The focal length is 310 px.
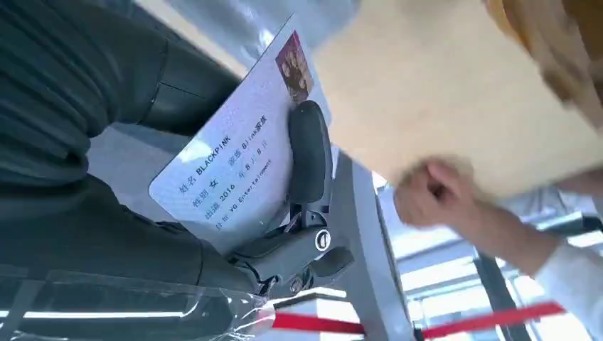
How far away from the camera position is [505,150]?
0.382 metres

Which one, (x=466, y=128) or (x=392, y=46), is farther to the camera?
(x=466, y=128)

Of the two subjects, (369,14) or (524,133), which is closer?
(369,14)

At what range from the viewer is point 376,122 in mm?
318

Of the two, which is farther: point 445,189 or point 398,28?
point 445,189

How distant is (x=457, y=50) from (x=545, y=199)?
2.569 feet

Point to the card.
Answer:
[230, 168]

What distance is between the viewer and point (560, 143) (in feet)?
1.230

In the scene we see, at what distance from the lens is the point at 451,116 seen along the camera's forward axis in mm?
320

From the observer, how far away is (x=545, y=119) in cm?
33.6

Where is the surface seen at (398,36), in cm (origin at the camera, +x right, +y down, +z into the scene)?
(7.5, -10.6, 23.7)

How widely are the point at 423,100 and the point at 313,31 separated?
152 mm

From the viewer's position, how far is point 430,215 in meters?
0.406

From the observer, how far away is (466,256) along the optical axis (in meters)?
3.046

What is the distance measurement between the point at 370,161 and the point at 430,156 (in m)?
0.075

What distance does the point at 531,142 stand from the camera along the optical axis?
0.370 meters

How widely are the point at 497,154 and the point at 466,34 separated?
20.9 cm

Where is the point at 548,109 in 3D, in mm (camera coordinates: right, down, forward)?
(261, -67, 322)
